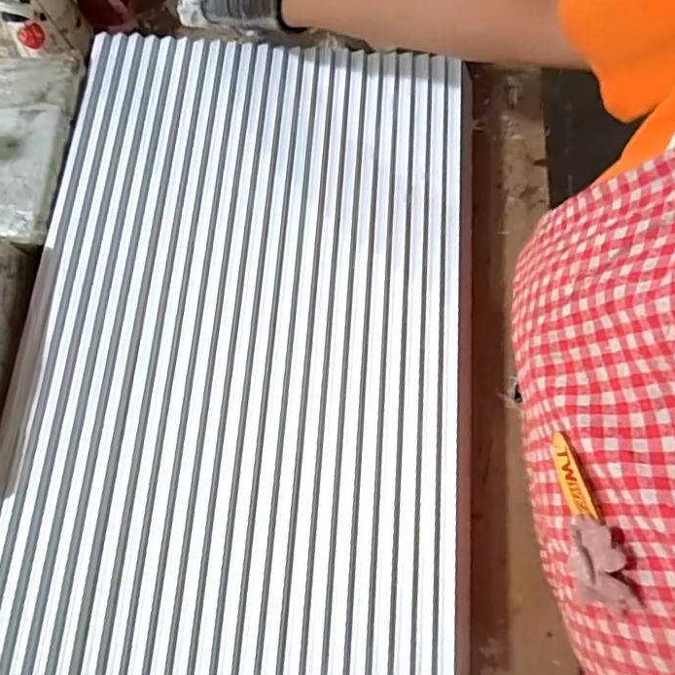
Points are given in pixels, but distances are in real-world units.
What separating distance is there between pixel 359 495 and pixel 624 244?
0.426 metres

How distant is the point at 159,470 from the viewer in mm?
589

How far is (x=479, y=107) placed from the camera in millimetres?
629

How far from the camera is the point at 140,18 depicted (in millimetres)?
662

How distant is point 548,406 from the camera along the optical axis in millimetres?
239

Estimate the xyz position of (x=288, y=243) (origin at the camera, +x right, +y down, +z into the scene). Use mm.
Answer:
(-55, -106, 637)

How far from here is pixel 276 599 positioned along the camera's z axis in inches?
21.05

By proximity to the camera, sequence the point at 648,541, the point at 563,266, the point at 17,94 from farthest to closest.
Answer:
the point at 17,94, the point at 563,266, the point at 648,541

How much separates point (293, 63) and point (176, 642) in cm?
57.0

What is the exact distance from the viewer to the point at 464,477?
51.8cm

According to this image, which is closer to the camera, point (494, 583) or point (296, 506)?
point (494, 583)

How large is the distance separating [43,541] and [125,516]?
72 mm

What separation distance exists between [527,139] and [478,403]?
0.991 feet

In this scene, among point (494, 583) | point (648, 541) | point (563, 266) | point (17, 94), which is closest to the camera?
point (648, 541)

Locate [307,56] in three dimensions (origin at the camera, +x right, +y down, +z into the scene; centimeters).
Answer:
(-3.1, -29.4, 58.7)

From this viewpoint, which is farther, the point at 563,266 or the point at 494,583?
the point at 494,583

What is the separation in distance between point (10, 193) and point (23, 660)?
1.344 ft

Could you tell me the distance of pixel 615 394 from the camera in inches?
8.57

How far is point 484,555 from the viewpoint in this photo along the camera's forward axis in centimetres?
49.7

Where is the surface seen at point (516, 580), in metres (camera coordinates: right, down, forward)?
(0.153, 0.207, 0.490)

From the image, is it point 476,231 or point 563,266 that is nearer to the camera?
point 563,266

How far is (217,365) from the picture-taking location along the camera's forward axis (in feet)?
2.080

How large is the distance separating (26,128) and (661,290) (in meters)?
0.588
